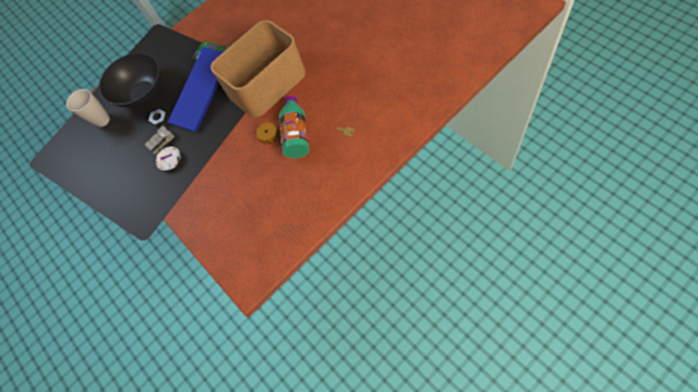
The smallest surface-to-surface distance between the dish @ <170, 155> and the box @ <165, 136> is 1.5 cm.
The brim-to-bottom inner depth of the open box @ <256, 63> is 10.7 cm.
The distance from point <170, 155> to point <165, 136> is 4.8 cm.
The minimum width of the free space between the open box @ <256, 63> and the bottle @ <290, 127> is 3.6 cm.
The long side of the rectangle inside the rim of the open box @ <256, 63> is 17.8 cm.
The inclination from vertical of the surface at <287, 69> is 0 deg.
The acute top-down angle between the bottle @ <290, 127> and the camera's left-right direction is 82 deg.
